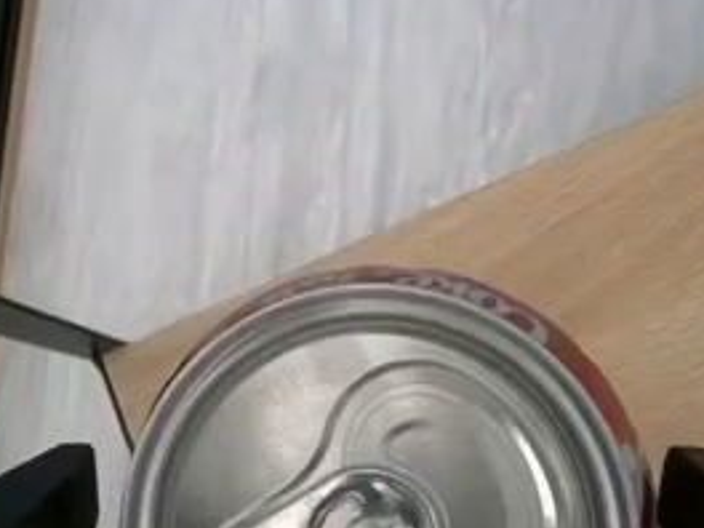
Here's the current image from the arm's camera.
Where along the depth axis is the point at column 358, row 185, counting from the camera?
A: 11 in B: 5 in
A
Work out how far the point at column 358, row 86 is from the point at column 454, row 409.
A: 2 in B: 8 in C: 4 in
B
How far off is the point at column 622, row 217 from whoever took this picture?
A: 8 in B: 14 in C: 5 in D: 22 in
A
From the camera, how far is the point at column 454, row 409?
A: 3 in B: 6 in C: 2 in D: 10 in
A
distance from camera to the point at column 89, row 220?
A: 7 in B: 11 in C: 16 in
B
